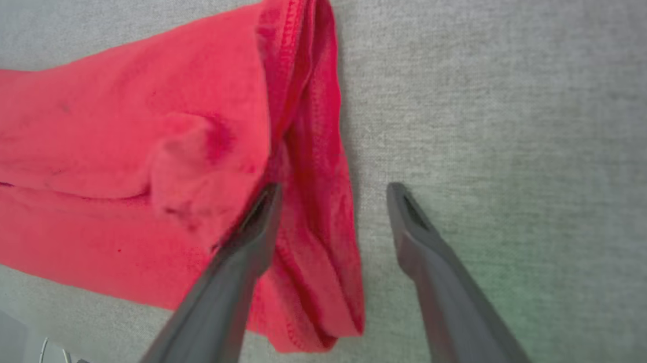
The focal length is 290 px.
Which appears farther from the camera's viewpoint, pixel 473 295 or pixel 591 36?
pixel 591 36

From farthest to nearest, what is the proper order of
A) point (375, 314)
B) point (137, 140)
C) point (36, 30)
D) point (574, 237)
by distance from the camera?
point (36, 30), point (137, 140), point (375, 314), point (574, 237)

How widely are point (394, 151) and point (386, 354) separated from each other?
0.076 metres

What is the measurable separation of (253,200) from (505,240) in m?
0.085

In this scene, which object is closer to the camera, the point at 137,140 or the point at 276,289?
the point at 276,289

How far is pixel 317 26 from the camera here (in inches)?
4.24

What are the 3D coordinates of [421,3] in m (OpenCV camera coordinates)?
(0.038, -0.069, 0.105)

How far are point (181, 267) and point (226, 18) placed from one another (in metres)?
0.113

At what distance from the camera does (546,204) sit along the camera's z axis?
8.8 cm

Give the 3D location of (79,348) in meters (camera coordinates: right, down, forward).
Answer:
(-0.162, 0.111, 0.184)

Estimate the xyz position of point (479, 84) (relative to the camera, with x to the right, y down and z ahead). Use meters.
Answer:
(0.055, -0.034, 0.096)

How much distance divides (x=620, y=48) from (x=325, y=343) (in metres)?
0.143

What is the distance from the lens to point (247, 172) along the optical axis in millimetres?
101

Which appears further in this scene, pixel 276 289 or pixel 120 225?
pixel 120 225

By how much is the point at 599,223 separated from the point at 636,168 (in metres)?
0.020

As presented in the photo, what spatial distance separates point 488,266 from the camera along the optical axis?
93mm

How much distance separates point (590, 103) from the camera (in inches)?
3.32

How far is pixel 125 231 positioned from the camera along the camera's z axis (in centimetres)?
14.7

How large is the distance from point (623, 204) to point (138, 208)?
18.5 centimetres

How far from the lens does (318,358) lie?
11.4 centimetres

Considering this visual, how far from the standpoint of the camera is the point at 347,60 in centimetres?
11.3

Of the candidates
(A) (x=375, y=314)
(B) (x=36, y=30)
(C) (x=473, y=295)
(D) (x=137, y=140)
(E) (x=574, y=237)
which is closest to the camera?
(C) (x=473, y=295)

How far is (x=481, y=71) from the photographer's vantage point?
0.096 m
